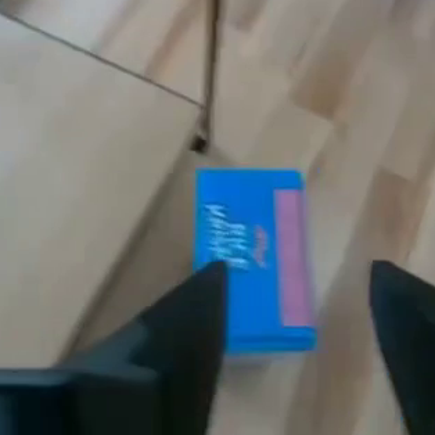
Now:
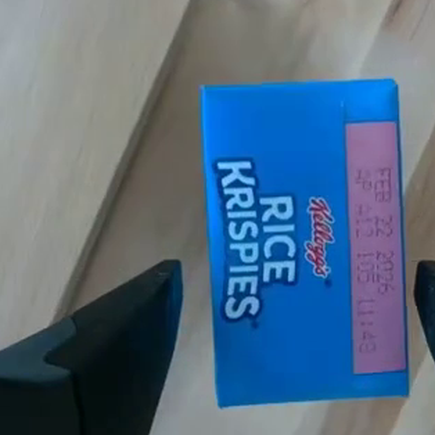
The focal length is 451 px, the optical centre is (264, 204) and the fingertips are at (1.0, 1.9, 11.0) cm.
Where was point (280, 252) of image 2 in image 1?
[237, 253]
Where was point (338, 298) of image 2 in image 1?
[272, 281]
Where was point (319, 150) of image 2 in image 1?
[260, 201]
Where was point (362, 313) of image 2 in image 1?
[287, 290]
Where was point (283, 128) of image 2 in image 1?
[242, 190]
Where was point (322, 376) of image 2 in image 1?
[264, 327]
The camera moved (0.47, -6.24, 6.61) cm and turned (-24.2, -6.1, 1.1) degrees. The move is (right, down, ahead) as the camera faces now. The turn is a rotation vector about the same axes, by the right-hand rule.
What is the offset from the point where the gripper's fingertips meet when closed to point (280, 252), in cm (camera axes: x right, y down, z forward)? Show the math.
In image 1: (237, 253)
Lens distortion: small
Without the rotation = (237, 253) rotated by (24.2, 6.1, -1.1) degrees = (285, 57)
Parallax in y = 57 - 252 = -195 px
Pixels from centre = 57 - 204 = -147 px
Depth = (focal length * move down - pixels from centre * move ahead) / parallax = (451 * (-6.24) - (-147) * 6.61) / (-195) = (-2814.24 - (-971.67)) / (-195) = -1842.57 / (-195) = 9.4 cm
Right of the camera = (x - centre x) * depth / focal length = (280 - 264) * 9.4 / 451 = 0.3 cm
Down from the camera = (y - centre y) * depth / focal length = (252 - 204) * 9.4 / 451 = 1.0 cm
Offset = (right, down, depth) - fingertips = (0.3, 1.0, 9.4) - (1.0, 1.9, 11.0) = (-0.7, -0.9, -1.6) cm
Between the fingers? maybe
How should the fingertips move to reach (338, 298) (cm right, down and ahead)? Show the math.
In image 1: (272, 281)
Lens distortion: small
Without the rotation = (272, 281) rotated by (24.2, 6.1, -1.1) degrees = (321, 86)
Parallax in y = 86 - 298 = -212 px
Pixels from centre = 86 - 204 = -118 px
Depth = (focal length * move down - pixels from centre * move ahead) / parallax = (451 * (-6.24) - (-118) * 6.61) / (-212) = (-2814.24 - (-779.98)) / (-212) = -2034.26 / (-212) = 9.6 cm
Right of the camera = (x - centre x) * depth / focal length = (338 - 264) * 9.6 / 451 = 1.6 cm
Down from the camera = (y - centre y) * depth / focal length = (298 - 204) * 9.6 / 451 = 2.0 cm
Offset = (right, down, depth) - fingertips = (1.6, 2.0, 9.6) - (1.0, 1.9, 11.0) = (0.6, 0.1, -1.4) cm
Between the fingers? yes
